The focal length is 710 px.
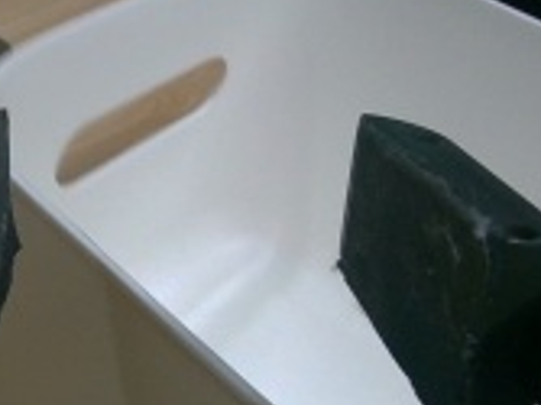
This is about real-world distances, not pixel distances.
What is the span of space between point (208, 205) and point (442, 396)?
0.210 metres

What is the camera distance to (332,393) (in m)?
0.291

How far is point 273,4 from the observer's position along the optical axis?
257 mm

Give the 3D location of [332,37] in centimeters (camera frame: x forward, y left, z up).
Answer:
(27.7, -2.3, 6.4)

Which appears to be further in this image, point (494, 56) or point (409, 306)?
point (494, 56)

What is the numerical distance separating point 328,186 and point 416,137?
0.681 ft

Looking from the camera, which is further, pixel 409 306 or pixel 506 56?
pixel 506 56

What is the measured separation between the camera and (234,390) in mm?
136

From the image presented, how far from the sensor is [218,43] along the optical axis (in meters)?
0.242

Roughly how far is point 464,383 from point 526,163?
19.9cm

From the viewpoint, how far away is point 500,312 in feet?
0.266

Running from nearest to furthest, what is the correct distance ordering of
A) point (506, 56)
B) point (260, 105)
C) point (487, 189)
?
point (487, 189) → point (506, 56) → point (260, 105)

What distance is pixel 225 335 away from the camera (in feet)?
0.965

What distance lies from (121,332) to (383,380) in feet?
0.568

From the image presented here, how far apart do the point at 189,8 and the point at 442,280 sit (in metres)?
0.157

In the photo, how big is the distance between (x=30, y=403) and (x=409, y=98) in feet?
0.573

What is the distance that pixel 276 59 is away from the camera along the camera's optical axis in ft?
0.898

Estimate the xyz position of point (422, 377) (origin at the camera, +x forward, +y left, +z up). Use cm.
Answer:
(9.3, -1.8, -2.1)

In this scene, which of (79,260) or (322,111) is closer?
(79,260)

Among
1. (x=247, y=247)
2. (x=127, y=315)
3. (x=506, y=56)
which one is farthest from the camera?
(x=247, y=247)

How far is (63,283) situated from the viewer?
0.157m

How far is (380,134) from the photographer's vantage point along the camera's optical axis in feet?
0.333

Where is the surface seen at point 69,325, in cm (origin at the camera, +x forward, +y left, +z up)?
(16.3, 4.7, -2.9)
